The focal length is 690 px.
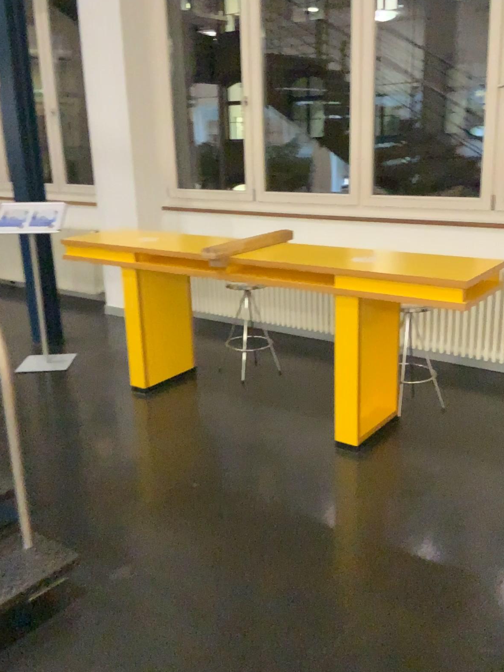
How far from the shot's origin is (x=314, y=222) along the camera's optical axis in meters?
4.75

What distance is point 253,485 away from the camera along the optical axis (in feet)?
9.82

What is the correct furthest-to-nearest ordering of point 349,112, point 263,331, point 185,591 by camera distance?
1. point 263,331
2. point 349,112
3. point 185,591

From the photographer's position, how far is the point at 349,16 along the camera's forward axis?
14.3 ft

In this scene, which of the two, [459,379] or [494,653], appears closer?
[494,653]

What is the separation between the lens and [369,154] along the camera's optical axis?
4.57 metres

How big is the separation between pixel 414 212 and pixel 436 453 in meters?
1.77

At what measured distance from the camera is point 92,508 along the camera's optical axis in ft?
9.34

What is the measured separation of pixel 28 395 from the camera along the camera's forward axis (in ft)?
13.3

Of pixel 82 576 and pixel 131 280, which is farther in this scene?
pixel 131 280

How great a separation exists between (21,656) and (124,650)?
30cm

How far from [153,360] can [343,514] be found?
70.3 inches

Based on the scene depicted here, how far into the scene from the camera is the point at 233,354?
15.3 feet

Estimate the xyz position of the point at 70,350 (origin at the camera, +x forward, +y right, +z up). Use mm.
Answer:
(4916, -1301, -105)

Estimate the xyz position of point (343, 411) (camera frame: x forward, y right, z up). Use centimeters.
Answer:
(326, 43, -36)

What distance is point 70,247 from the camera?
4.33 metres

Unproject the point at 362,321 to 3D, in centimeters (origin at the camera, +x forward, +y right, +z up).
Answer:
(317, 51, 7)

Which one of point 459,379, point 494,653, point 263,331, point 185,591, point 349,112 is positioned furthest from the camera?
point 263,331

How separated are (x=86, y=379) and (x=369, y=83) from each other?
265cm

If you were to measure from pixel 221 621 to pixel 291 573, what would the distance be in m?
0.33

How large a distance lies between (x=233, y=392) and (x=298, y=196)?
5.35 feet

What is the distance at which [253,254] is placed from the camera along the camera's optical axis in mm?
3452
